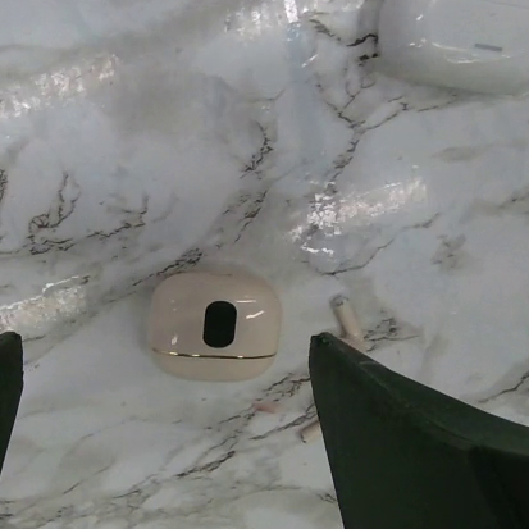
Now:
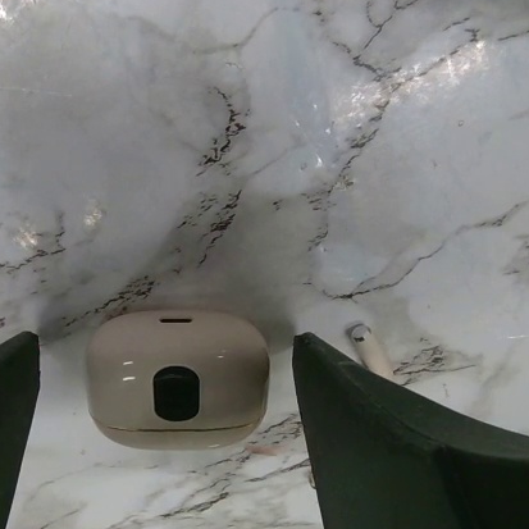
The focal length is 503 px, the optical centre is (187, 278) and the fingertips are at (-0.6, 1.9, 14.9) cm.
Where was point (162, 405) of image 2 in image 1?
[208, 332]
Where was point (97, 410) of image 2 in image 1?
[158, 340]
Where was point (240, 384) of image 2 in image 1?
[263, 321]
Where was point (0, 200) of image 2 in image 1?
[107, 184]
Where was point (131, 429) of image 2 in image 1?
[181, 355]
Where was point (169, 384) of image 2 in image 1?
[216, 315]
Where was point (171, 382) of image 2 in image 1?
[217, 314]
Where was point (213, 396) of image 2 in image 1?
[244, 328]
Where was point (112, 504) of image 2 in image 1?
[137, 461]
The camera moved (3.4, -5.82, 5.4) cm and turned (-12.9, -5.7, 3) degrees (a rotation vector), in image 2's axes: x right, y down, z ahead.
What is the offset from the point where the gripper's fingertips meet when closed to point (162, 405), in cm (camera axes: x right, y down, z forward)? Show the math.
In image 1: (208, 332)
Lens distortion: small
Corrected for the turn = (208, 332) rotated by (12.9, 5.7, -3) degrees = (259, 216)
Parallax in y = 216 - 405 = -189 px
Pixels from centre = 216 - 278 = -62 px
Depth = (focal length · move down - pixels from centre · move ahead) / parallax = (503 · (-5.82) - (-62) · 5.4) / (-189) = (-2927.46 - (-334.8)) / (-189) = -2592.66 / (-189) = 13.7 cm
Right of the camera = (x - centre x) · depth / focal length = (162 - 187) · 13.7 / 503 = -0.7 cm
Down from the camera = (y - centre y) · depth / focal length = (405 - 278) · 13.7 / 503 = 3.5 cm
Offset = (right, down, depth) - fingertips = (-0.7, 3.5, 13.7) - (-0.6, 1.9, 14.9) = (-0.1, 1.6, -1.2) cm
Between the fingers? yes
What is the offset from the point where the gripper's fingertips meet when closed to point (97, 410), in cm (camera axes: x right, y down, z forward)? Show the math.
In image 1: (158, 340)
Lens distortion: small
Corrected for the turn = (158, 340) rotated by (12.9, 5.7, -3) degrees = (209, 226)
Parallax in y = 226 - 410 = -184 px
Pixels from centre = 226 - 278 = -52 px
Depth = (focal length · move down - pixels from centre · move ahead) / parallax = (503 · (-5.82) - (-52) · 5.4) / (-184) = (-2927.46 - (-280.8)) / (-184) = -2646.66 / (-184) = 14.4 cm
Right of the camera = (x - centre x) · depth / focal length = (97 - 187) · 14.4 / 503 = -2.6 cm
Down from the camera = (y - centre y) · depth / focal length = (410 - 278) · 14.4 / 503 = 3.8 cm
Offset = (right, down, depth) - fingertips = (-2.6, 3.8, 14.4) - (-0.6, 1.9, 14.9) = (-2.0, 1.9, -0.5) cm
Between the fingers? yes
